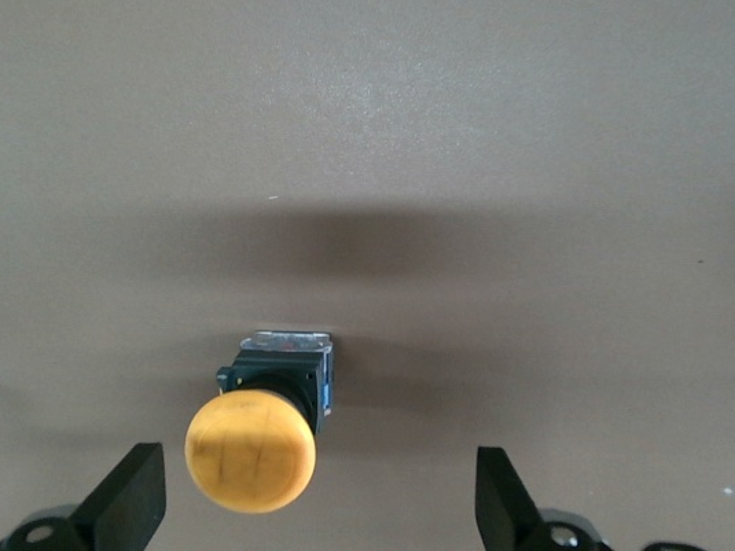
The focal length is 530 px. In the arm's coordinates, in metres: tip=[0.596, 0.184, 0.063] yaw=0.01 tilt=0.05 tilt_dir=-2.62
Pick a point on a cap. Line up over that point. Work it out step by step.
Cap: at (250, 451)
Where the gripper would land: (339, 394)
Error right in the image ≈ -0.020 m
Error up in the image ≈ 0.009 m (measured parallel to the ground, though from here the point appears below the landing spot)
Image right, in the arm's axes = (cos(yaw), sin(yaw)) = (cos(0.01), sin(0.01)) = (1.000, 0.010)
Image up, in the arm's axes = (-sin(yaw), cos(yaw)) = (-0.010, 1.000)
Move = error right × image right + error up × image up = -0.020 × (1.000, 0.010) + 0.009 × (-0.010, 1.000) = (-0.020, 0.009) m
New position = tip + move = (0.596, 0.184) + (-0.020, 0.009) = (0.576, 0.193) m
Distance to move = √((-0.020)² + 0.009²) = 0.022 m
Lined up before the move (within 0.02 m)? 0.022 ≥ 0.02, so no
